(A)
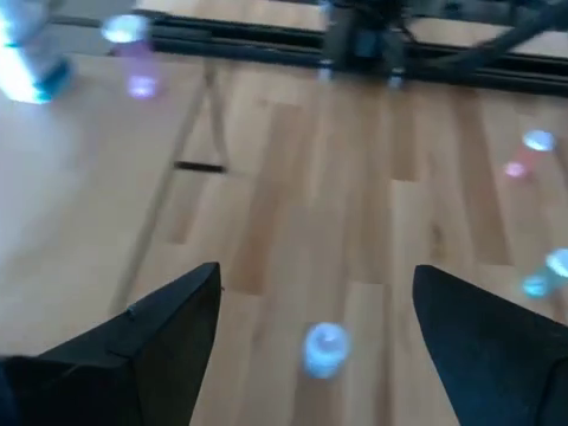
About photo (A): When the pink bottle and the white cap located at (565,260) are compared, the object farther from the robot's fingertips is the pink bottle.
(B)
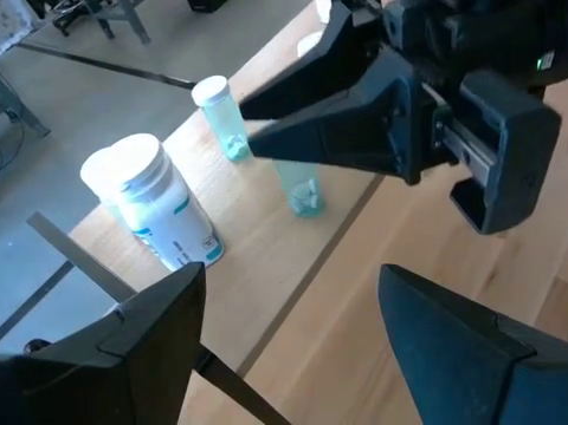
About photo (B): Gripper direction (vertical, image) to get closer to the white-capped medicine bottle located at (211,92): up.
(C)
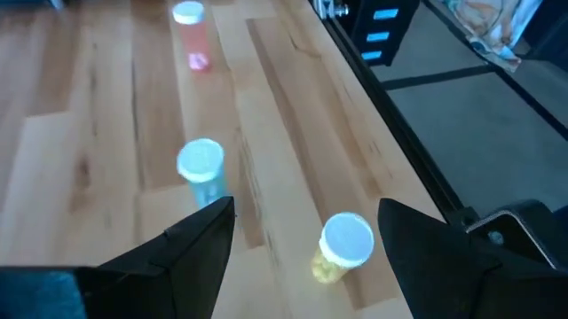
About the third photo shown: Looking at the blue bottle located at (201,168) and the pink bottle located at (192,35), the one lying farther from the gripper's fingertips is the pink bottle.
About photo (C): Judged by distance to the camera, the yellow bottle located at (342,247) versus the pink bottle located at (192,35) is closer.
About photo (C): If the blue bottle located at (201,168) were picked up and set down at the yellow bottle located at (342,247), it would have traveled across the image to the right.
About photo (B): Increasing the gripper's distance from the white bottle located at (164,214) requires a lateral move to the right.
